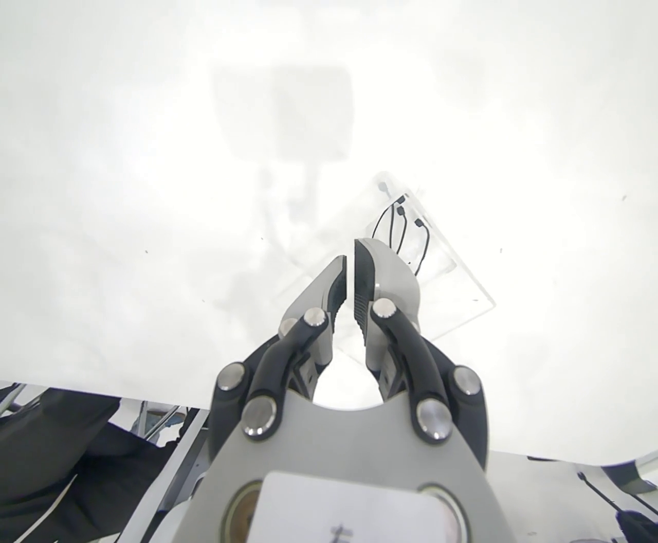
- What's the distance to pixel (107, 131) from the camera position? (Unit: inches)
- 4.7in
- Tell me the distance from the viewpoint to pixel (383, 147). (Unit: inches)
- 5.0in
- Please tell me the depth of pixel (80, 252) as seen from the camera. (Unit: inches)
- 6.1in
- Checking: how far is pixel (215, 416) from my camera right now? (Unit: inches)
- 2.5in
